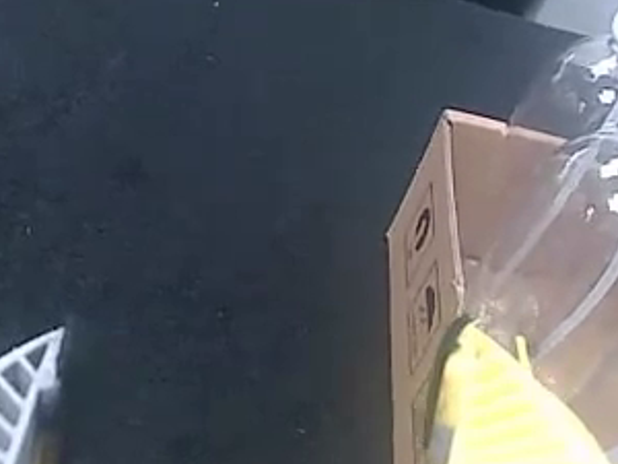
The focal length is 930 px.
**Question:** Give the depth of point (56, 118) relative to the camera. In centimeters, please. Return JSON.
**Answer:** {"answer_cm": 31.6}

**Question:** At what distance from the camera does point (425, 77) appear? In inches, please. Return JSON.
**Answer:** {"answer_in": 15.6}

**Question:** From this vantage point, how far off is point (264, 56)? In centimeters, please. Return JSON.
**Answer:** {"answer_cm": 37.5}

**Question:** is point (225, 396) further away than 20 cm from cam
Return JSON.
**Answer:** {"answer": true}

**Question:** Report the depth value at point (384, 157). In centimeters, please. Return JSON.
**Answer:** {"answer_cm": 35.0}

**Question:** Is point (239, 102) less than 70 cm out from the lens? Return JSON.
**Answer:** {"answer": true}

